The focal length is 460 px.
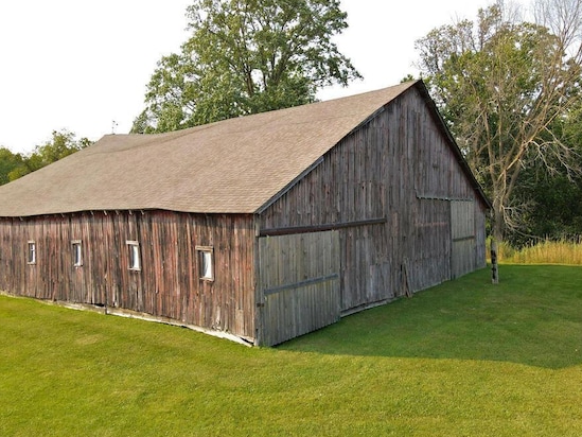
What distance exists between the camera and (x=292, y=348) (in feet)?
36.9

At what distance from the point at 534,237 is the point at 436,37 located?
17550mm

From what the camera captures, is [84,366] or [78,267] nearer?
[84,366]

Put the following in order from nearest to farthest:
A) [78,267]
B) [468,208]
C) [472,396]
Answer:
[472,396] < [78,267] < [468,208]

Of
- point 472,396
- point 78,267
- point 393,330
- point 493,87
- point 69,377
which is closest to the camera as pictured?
point 472,396

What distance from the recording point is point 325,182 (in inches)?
525

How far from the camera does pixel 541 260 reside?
968 inches

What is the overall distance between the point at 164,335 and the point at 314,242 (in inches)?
187

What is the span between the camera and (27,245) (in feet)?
62.0

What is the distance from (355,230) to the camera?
575 inches

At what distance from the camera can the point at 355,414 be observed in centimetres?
784

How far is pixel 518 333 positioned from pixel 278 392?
684 centimetres

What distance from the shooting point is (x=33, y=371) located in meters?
10.4

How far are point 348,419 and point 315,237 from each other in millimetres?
5809

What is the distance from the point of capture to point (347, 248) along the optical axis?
14.2m

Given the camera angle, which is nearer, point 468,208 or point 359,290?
point 359,290

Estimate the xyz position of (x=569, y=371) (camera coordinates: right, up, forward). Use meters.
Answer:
(5.59, -3.07, 9.30)

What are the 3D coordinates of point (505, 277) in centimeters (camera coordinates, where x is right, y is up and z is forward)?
(940, -258, 2029)

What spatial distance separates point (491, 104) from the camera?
33.5 m

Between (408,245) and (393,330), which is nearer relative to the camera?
(393,330)

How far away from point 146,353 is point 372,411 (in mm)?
5897

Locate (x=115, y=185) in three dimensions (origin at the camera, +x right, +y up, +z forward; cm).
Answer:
(-686, 131, 1811)

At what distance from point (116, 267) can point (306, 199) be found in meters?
6.95
